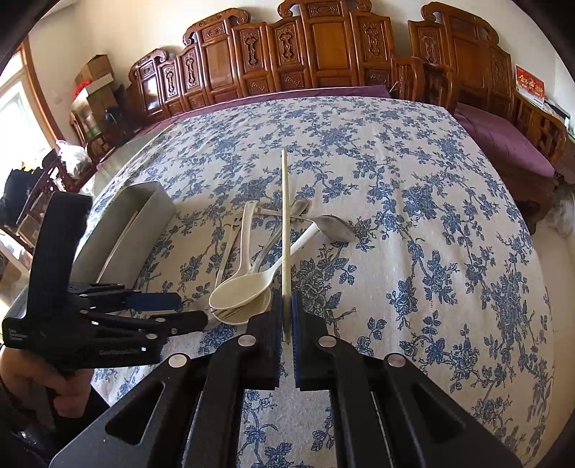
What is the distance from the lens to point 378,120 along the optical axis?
0.395 m

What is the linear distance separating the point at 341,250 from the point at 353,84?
3.811 ft

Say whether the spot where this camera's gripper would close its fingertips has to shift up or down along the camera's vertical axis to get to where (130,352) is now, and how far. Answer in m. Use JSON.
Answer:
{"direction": "down", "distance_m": 0.027}

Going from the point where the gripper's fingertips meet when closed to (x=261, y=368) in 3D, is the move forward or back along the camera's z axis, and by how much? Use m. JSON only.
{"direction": "back", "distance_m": 0.059}

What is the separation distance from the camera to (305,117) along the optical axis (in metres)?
0.453

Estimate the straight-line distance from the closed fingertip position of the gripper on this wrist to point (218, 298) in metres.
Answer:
0.075

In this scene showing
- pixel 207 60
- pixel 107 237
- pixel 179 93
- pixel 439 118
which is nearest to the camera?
pixel 107 237

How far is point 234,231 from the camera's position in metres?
0.265

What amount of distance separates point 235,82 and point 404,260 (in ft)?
4.678

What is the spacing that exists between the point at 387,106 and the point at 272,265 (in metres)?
0.527

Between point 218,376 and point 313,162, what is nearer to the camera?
point 218,376

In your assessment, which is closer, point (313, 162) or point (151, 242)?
point (151, 242)

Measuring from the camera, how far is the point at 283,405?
140 millimetres

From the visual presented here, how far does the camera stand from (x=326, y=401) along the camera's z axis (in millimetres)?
137

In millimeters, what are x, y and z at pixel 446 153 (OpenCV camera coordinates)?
(285, -160, 295)

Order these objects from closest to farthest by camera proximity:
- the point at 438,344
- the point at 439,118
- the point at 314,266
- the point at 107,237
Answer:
the point at 438,344 < the point at 314,266 < the point at 107,237 < the point at 439,118

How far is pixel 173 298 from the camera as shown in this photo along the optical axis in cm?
20.5

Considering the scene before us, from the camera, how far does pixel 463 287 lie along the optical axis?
6.43 inches

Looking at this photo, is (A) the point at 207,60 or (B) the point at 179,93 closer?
(A) the point at 207,60

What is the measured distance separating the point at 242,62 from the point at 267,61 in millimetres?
163

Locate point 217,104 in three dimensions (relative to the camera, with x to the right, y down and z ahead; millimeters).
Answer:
(-437, -873, 1158)

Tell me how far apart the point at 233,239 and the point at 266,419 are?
0.195 meters

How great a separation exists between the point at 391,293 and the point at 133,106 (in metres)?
2.258

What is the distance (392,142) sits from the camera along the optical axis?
330mm

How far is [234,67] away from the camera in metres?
1.026

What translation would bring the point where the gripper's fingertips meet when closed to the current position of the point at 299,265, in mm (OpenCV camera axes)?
(12, -14, 89)

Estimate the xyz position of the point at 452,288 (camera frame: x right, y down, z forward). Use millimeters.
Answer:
(161, 44, 167)
